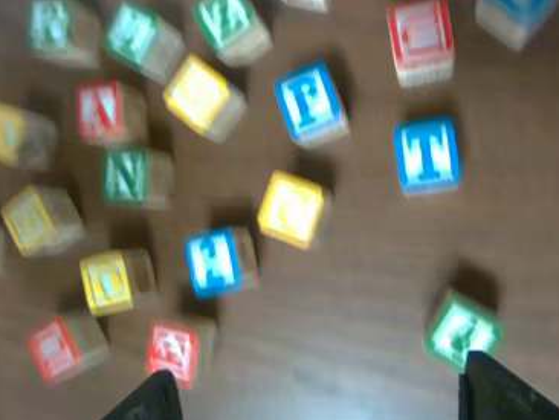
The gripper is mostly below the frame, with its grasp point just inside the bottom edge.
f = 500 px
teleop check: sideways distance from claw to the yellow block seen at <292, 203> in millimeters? 9 mm to the left
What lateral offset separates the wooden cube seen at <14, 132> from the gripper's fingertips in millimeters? 186 mm to the left
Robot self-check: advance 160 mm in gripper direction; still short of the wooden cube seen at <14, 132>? yes
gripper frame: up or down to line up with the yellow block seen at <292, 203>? down
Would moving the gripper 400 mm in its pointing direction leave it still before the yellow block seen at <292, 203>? no
